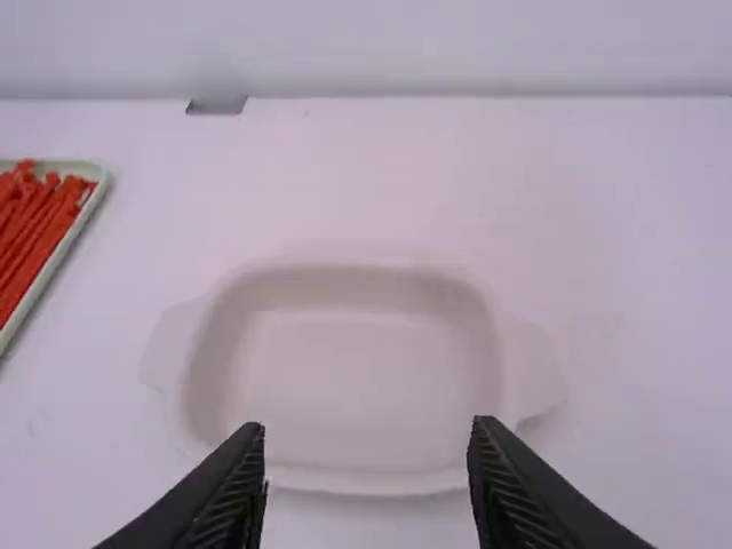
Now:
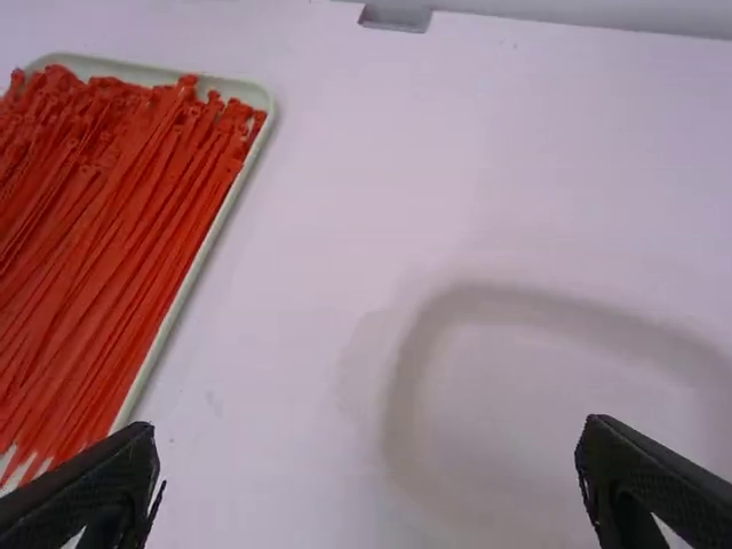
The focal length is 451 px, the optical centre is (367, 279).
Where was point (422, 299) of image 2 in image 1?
[220, 289]
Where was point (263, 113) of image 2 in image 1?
[96, 183]
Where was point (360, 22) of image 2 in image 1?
[187, 111]
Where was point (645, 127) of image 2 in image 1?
[411, 157]
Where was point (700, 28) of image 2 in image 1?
[444, 93]
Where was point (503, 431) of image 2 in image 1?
[310, 395]
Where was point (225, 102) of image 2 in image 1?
[62, 179]
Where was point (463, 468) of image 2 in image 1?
[276, 434]
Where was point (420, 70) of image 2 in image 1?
[236, 139]
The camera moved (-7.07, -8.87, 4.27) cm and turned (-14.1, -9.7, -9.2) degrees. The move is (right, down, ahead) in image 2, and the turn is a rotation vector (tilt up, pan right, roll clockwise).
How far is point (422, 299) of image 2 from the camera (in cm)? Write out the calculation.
Match in image 1: (220, 289)
Lens distortion: small
With the camera's turn undone = (220, 289) rotated by (14.1, 9.7, 9.2) degrees = (307, 161)
Shift in y = 161 - 299 = -138 px
Pixels from centre = 161 - 279 = -118 px
Depth = (focal length × move down - pixels from centre × move ahead) / shift = (451 × (-8.87) - (-118) × 4.27) / (-138) = (-4000.37 - (-503.86)) / (-138) = -3496.51 / (-138) = 25.3 cm
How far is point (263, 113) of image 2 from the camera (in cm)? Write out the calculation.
Match in image 1: (96, 183)
Lens distortion: small
With the camera's turn undone = (96, 183) rotated by (14.1, 9.7, 9.2) degrees = (198, 33)
Shift in y = 33 - 113 = -80 px
Pixels from centre = 33 - 279 = -246 px
Depth = (focal length × move down - pixels from centre × move ahead) / shift = (451 × (-8.87) - (-246) × 4.27) / (-80) = (-4000.37 - (-1050.42)) / (-80) = -2949.95 / (-80) = 36.9 cm
